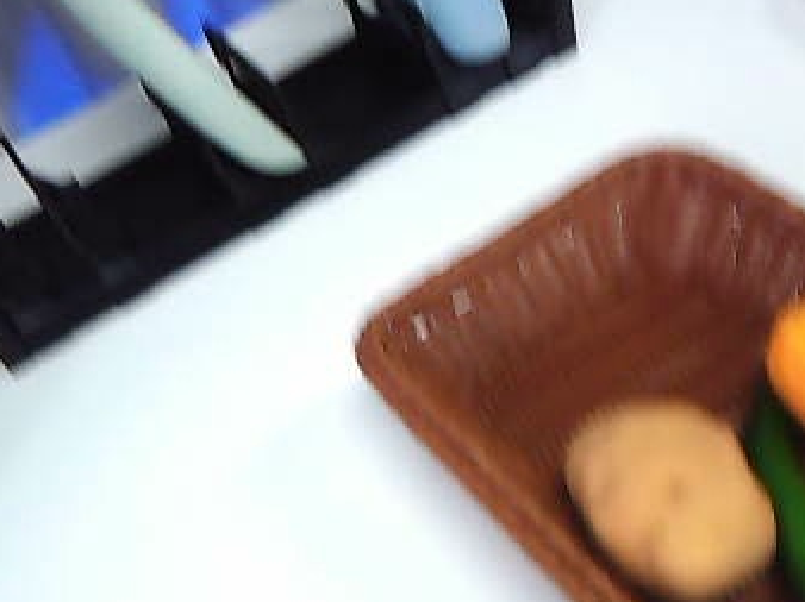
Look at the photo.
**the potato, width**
About 0.060 metres, judging by the image.

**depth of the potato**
Approximately 0.390 metres.

